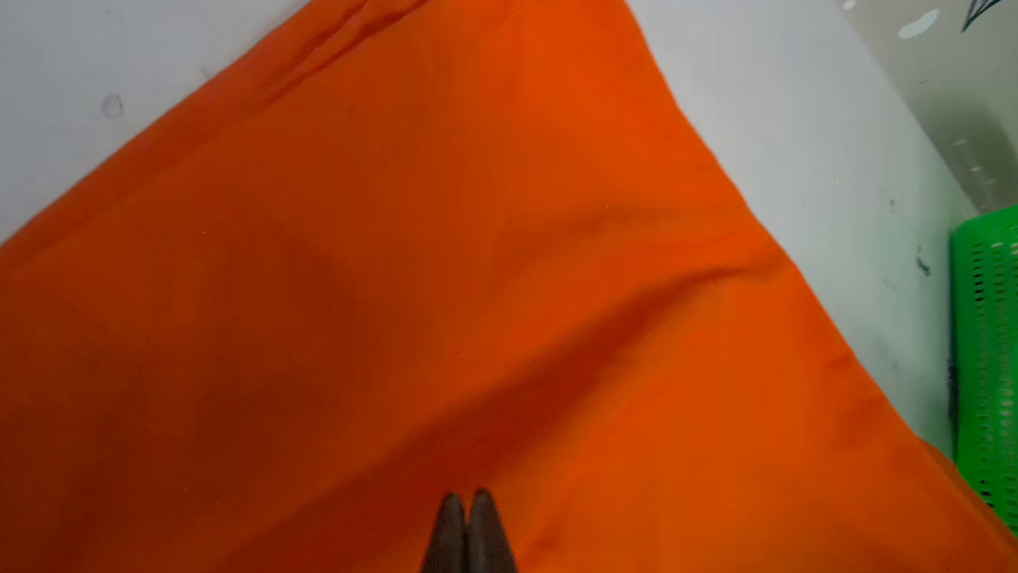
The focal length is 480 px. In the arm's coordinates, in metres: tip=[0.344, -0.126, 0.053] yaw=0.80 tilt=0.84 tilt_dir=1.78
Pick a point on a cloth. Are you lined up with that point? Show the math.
Cloth: at (421, 271)
Where the gripper would land if lowered vertically: (374, 467)
Gap right in the picture ≈ 0.012 m
Gap up in the picture ≈ 0.051 m
Picture right, in the arm's axes = (cos(yaw), sin(yaw)) = (cos(0.80), sin(0.80)) = (0.697, 0.717)
Picture up, in the arm's axes = (-sin(yaw), cos(yaw)) = (-0.717, 0.697)
Move = gap right × picture right + gap up × picture up = 0.012 × (0.697, 0.717) + 0.051 × (-0.717, 0.697) = (-0.028, 0.044) m
New position = tip + move = (0.344, -0.126) + (-0.028, 0.044) = (0.316, -0.082) m
Length of the move = √((-0.028)² + 0.044²) = 0.052 m
Lined up (within 0.02 m)? 0.052 ≥ 0.02, so no
